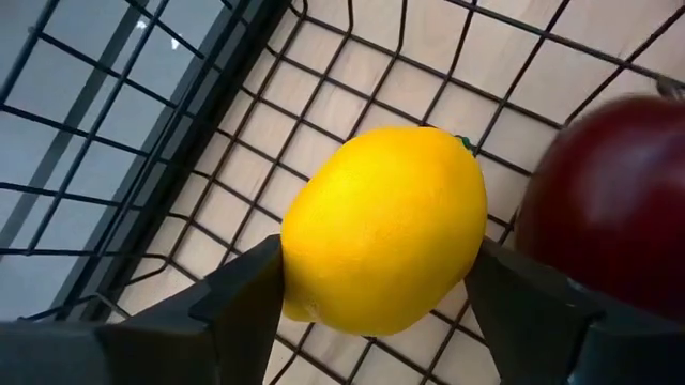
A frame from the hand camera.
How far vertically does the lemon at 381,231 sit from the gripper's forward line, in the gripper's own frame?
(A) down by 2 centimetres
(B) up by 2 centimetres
B

